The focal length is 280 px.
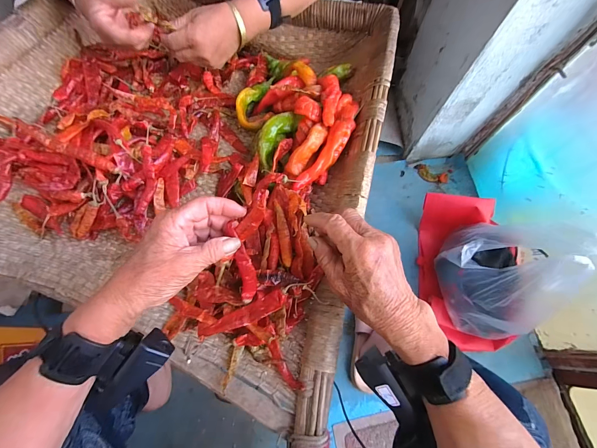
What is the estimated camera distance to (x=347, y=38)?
52.5cm

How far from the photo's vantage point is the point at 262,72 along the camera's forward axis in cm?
53.5

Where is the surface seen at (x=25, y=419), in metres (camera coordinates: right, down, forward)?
(-0.200, 0.143, 0.205)

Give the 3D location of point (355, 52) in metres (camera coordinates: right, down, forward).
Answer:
(0.105, -0.313, 0.513)

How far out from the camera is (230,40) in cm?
41.9

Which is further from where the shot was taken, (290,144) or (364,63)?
(364,63)

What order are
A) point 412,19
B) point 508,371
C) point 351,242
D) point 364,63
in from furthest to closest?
point 412,19, point 508,371, point 364,63, point 351,242

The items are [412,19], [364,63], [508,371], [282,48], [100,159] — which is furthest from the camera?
[412,19]

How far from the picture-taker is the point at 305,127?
0.405m

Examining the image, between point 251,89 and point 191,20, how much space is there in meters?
0.119

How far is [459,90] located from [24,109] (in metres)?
0.890

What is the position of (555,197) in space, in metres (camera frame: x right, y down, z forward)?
(0.646, -0.066, 0.706)

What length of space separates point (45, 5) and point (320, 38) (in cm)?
45.1

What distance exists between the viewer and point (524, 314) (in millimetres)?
593

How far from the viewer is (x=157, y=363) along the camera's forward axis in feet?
0.838

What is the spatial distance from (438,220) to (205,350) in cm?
72.8

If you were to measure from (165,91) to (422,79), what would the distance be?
71.9 cm

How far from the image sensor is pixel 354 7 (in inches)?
18.77

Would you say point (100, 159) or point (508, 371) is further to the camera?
point (508, 371)

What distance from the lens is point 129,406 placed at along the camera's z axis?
358 mm

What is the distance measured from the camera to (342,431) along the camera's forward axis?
25.49 inches

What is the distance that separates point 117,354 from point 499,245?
2.270 ft

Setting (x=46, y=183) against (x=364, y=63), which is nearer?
(x=46, y=183)
